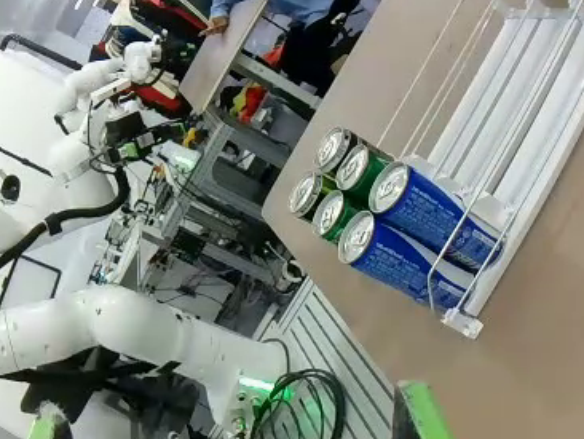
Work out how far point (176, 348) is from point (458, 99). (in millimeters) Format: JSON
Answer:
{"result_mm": 621}
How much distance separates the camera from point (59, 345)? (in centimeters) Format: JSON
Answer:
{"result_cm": 90.9}
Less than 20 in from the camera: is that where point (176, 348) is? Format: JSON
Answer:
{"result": false}
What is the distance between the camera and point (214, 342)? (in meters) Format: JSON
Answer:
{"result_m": 1.033}
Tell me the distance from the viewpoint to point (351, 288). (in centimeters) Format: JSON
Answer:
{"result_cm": 75.9}
